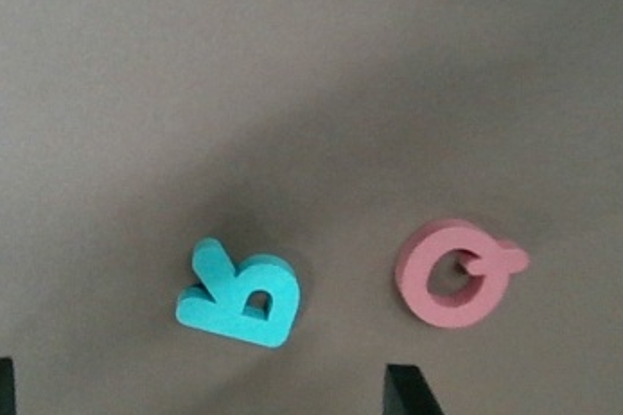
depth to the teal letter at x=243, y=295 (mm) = 203
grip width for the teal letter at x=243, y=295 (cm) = 3
